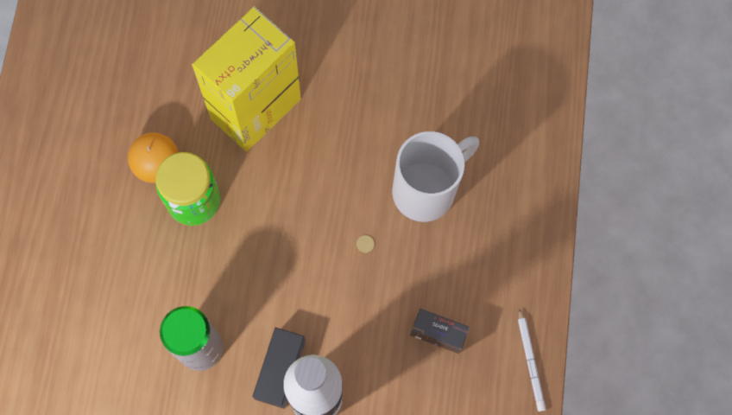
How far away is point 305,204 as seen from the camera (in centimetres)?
129.6

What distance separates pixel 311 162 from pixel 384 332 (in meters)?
0.228

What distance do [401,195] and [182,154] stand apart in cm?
25.5

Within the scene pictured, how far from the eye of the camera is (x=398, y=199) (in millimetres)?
1265

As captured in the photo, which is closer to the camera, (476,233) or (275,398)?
(275,398)

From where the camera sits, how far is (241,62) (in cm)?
115.9

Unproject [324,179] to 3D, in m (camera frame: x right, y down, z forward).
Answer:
(-0.050, -0.034, 1.305)

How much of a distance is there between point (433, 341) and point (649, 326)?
80.9 cm

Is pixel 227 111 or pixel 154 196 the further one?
pixel 154 196

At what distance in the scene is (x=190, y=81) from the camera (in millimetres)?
1336

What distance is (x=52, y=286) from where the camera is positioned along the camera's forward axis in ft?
4.142

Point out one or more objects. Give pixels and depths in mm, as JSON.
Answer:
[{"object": "box", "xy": [439, 331], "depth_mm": 1217}, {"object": "block", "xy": [277, 367], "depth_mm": 1202}]

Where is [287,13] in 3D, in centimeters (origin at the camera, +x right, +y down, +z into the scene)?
(-10.0, -24.7, 136.4)

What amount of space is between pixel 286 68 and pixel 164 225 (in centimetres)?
24.7

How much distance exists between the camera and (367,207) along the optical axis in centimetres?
129.6

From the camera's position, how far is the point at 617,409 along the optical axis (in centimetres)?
187.3

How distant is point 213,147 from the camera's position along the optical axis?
131.3 cm

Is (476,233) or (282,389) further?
(476,233)
